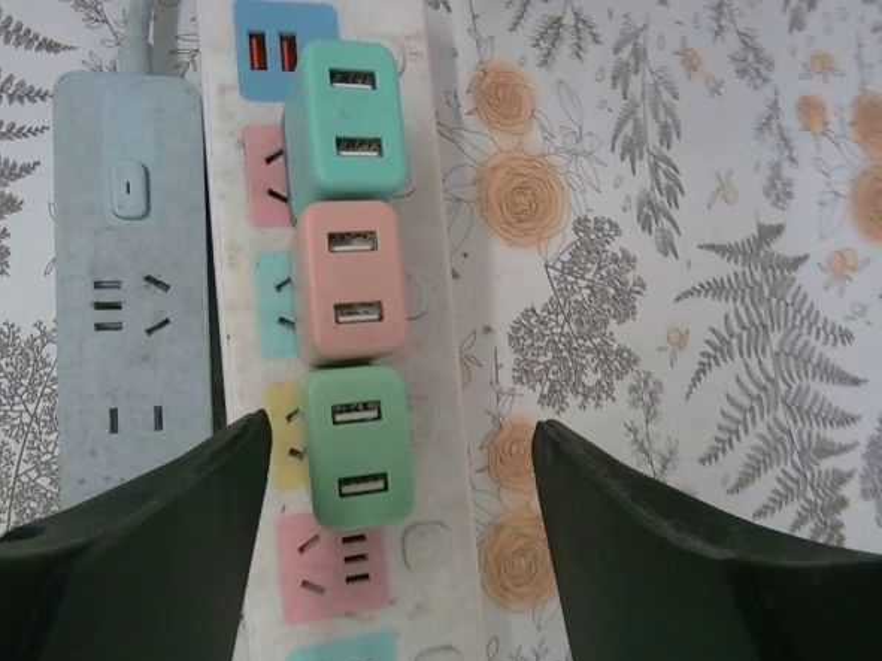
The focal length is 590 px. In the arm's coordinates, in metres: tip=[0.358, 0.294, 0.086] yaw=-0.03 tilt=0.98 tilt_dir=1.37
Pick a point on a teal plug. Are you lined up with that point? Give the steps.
Teal plug: at (342, 123)
Spot straight below the gripper: (400, 431)
Gap right in the picture: about -0.017 m
Gap up in the picture: about 0.078 m
Picture right, in the arm's axes = (cos(yaw), sin(yaw)) = (cos(-0.03), sin(-0.03)) = (1.000, -0.030)
Picture up, in the arm's axes = (-sin(yaw), cos(yaw)) = (0.030, 1.000)
Move = gap right * picture right + gap up * picture up = -0.017 * (1.000, -0.030) + 0.078 * (0.030, 1.000) = (-0.015, 0.079) m
Target = tip + move = (0.358, 0.294) + (-0.015, 0.079) = (0.343, 0.373) m
Length of the move = sqrt((-0.015)^2 + 0.079^2) = 0.080 m
Lined up (within 0.02 m)? 0.080 >= 0.02, so no
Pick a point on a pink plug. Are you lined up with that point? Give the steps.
Pink plug: at (346, 242)
Spot straight below the gripper: (400, 431)
Gap right in the picture: about -0.015 m
Gap up in the picture: about 0.048 m
Picture right, in the arm's axes = (cos(yaw), sin(yaw)) = (cos(-0.03), sin(-0.03)) = (1.000, -0.030)
Picture up, in the arm's axes = (-sin(yaw), cos(yaw)) = (0.030, 1.000)
Move = gap right * picture right + gap up * picture up = -0.015 * (1.000, -0.030) + 0.048 * (0.030, 1.000) = (-0.014, 0.048) m
Target = tip + move = (0.358, 0.294) + (-0.014, 0.048) = (0.344, 0.342) m
Length of the move = sqrt((-0.014)^2 + 0.048^2) = 0.050 m
Lined up (within 0.02 m)? 0.050 >= 0.02, so no
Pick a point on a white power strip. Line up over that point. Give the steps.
White power strip: at (432, 615)
Spot straight below the gripper: (400, 431)
Gap right in the picture: about 0.023 m
Gap up in the picture: about -0.062 m
Picture right, in the arm's axes = (cos(yaw), sin(yaw)) = (cos(-0.03), sin(-0.03)) = (1.000, -0.030)
Picture up, in the arm's axes = (-sin(yaw), cos(yaw)) = (0.030, 1.000)
Move = gap right * picture right + gap up * picture up = 0.023 * (1.000, -0.030) + (-0.062) * (0.030, 1.000) = (0.021, -0.063) m
Target = tip + move = (0.358, 0.294) + (0.021, -0.063) = (0.379, 0.231) m
Length of the move = sqrt(0.021^2 + (-0.063)^2) = 0.066 m
Lined up already (within 0.02 m)? 0.066 >= 0.02, so no
